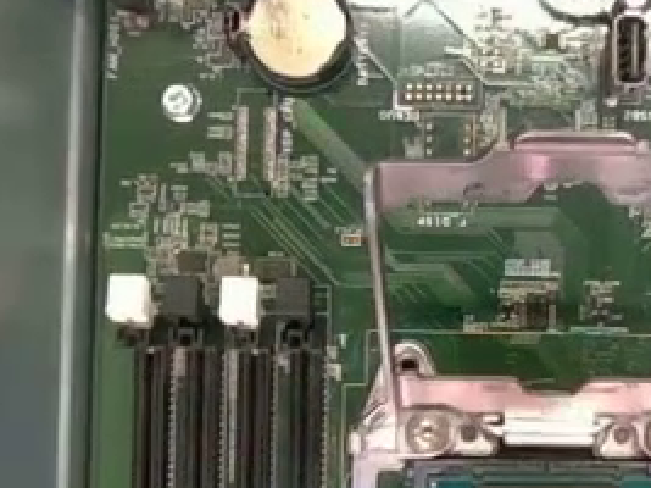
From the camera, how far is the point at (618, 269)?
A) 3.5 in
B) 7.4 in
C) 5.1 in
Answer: B
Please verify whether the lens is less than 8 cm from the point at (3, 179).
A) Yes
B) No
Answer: B
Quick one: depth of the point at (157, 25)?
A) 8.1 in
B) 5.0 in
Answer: A
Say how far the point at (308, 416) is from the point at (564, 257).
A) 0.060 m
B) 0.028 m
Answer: A
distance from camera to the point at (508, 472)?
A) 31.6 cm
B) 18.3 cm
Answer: B
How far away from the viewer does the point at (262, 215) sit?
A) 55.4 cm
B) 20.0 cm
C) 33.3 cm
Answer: B
